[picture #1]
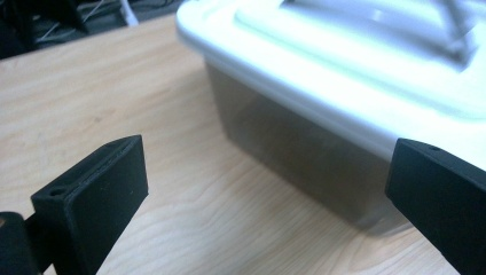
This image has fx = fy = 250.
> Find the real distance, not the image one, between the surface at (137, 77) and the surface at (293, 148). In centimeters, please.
23.7 cm
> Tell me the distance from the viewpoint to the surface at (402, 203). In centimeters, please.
8.4 cm
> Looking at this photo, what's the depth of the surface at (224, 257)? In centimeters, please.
20.1 cm
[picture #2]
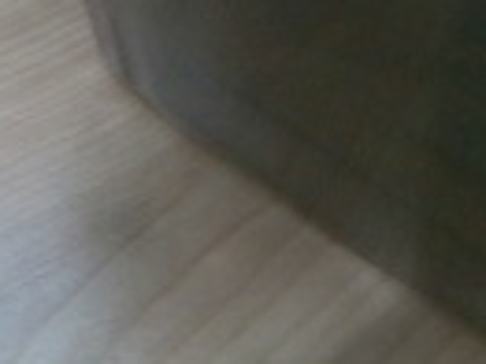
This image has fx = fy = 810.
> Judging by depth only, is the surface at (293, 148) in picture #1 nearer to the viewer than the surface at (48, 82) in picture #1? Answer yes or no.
yes
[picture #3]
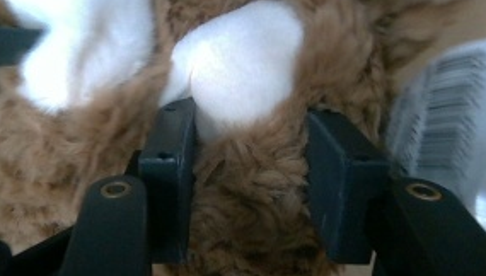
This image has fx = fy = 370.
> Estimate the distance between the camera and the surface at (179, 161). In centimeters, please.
6.9 cm
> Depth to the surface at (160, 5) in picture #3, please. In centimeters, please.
8.4 cm
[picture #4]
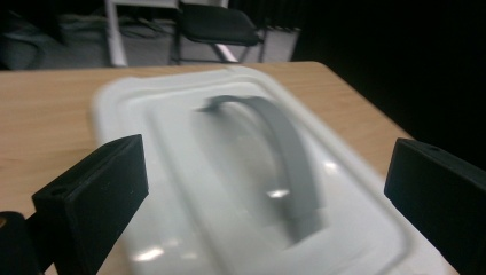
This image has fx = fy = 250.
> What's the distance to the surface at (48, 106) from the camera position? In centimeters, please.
35.8 cm
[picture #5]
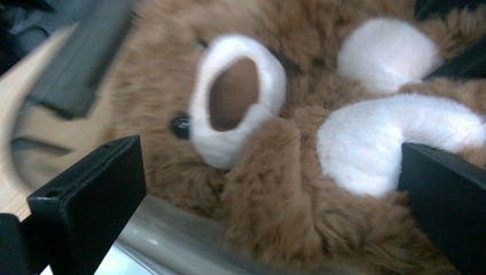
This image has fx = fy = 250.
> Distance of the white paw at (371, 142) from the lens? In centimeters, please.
8.1 cm
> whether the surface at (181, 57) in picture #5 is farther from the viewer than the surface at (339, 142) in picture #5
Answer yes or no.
yes
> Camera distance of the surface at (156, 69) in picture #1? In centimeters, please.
35.6 cm
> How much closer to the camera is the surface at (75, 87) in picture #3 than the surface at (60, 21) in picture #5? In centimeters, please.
132.8 cm
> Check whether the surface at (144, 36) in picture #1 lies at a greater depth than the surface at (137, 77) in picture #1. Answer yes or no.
yes
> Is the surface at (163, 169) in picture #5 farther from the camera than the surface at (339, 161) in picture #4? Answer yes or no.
no
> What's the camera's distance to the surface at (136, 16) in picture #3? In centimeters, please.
8.0 cm
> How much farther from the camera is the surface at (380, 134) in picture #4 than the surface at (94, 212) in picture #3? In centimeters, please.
43.6 cm
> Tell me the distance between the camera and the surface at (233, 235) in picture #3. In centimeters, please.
8.7 cm
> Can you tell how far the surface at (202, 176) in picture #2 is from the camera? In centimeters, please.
18.5 cm
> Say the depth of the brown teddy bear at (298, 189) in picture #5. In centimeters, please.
8.3 cm
